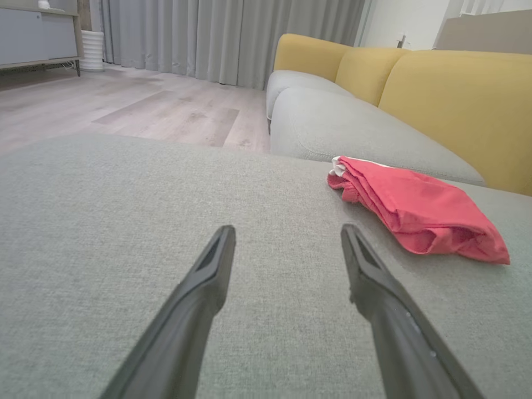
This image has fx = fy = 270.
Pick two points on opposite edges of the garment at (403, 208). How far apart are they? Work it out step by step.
Real span ~ 19.6 cm
Opposite edges: (329, 183), (504, 242)
Span in pixels = sqrt((504 - 329)**2 + (242 - 183)**2) = 185 px
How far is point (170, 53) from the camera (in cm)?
327.6
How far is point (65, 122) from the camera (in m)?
1.405
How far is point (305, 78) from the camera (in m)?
2.108
